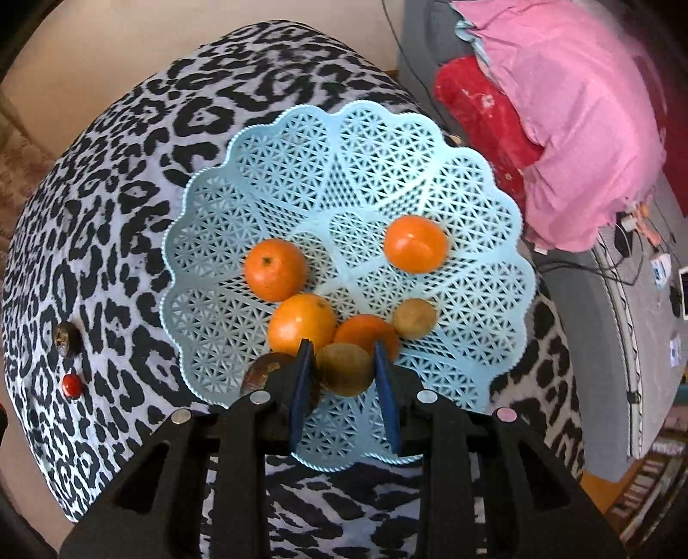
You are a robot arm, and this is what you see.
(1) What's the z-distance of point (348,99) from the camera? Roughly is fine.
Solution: About 21 centimetres
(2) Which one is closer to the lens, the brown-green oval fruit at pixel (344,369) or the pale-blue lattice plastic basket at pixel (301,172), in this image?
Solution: The brown-green oval fruit
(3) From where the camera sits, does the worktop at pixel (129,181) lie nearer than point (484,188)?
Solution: No
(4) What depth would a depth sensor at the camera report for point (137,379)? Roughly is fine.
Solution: About 17 centimetres
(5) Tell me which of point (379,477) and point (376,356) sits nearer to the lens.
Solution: Point (376,356)
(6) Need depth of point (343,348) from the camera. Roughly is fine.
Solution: About 11 centimetres
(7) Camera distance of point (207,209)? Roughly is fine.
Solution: About 15 centimetres
